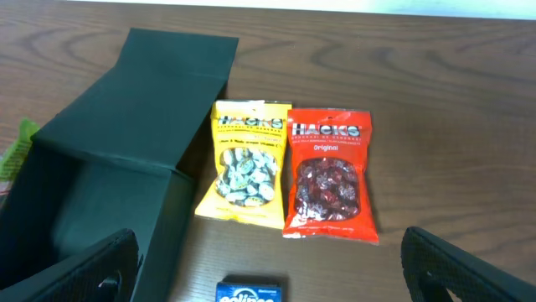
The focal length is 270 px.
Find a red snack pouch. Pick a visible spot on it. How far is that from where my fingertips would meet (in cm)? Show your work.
Where the fingertips would meet: at (264, 249), depth ≈ 9.5 cm
Red snack pouch: at (330, 132), depth ≈ 35.6 cm
Forward = object depth - fingertip depth = 35.6 - 9.5 = 26.1 cm
Right of the fingertips ≈ 8.5 cm
Down from the fingertips ≈ -5.7 cm
Distance = sqrt(forward^2 + right^2 + down^2) = sqrt(26.1^2 + 8.5^2 + (-5.7)^2) = 28.0 cm
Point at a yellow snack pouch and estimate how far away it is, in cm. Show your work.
Pixel: (243, 198)
Edge pixels: (239, 221), (258, 101)
Size in the image = sqrt((258 - 239)^2 + (221 - 101)^2) = 121 px
Real size ≈ 16.5 cm
Depth = focal length * real size / size in the image = 270 * 16.5 / 121 = 36.8 cm
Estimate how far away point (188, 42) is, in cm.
45.3
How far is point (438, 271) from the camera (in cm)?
7.3
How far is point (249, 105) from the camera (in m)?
0.385
